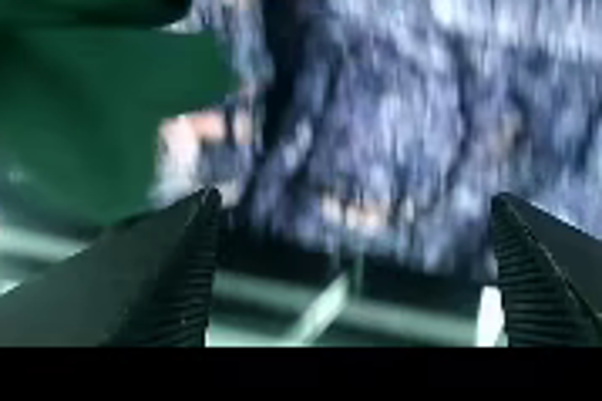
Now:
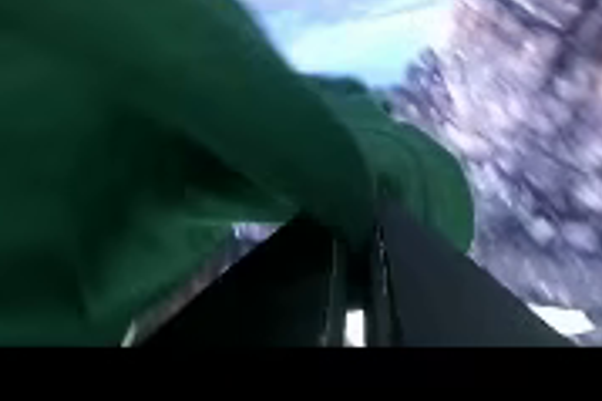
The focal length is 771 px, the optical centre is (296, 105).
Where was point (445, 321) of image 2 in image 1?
on the gripper
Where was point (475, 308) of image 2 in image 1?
on the gripper
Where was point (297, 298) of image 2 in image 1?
on the gripper
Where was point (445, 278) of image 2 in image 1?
on the gripper
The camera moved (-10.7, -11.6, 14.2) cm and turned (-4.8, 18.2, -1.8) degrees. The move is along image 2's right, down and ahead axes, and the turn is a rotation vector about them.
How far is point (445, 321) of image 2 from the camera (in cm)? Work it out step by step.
Match in image 1: it moves with the camera, so can't triangulate
Depth by eye ≈ 11.0 cm
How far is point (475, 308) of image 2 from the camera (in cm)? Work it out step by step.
Match in image 1: it moves with the camera, so can't triangulate
Depth by eye ≈ 11.3 cm
